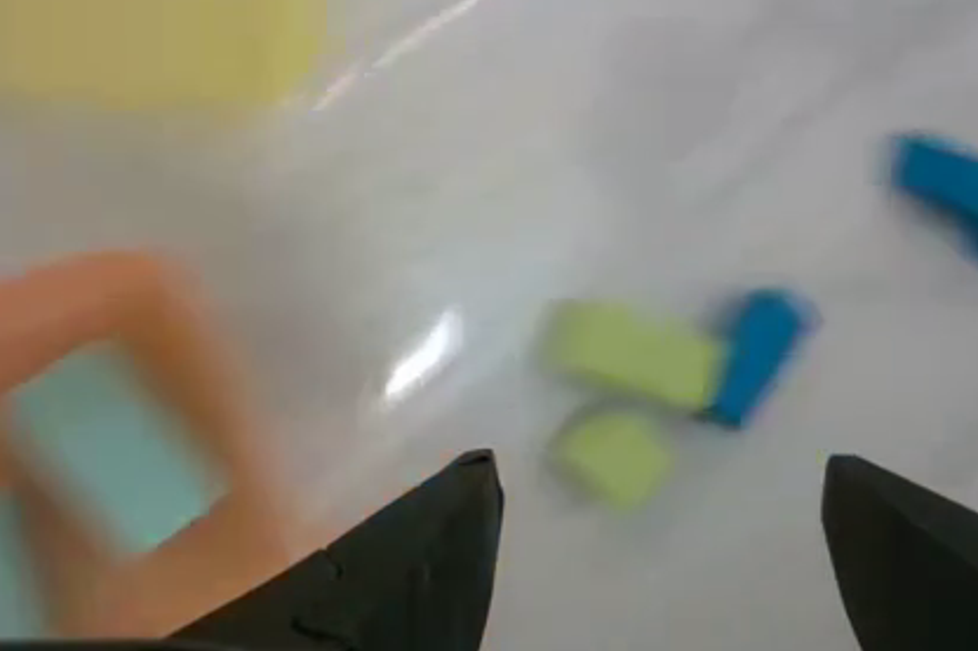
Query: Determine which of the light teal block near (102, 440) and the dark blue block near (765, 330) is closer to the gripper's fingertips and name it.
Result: light teal block
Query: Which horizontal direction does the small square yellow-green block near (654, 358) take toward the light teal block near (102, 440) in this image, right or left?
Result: left
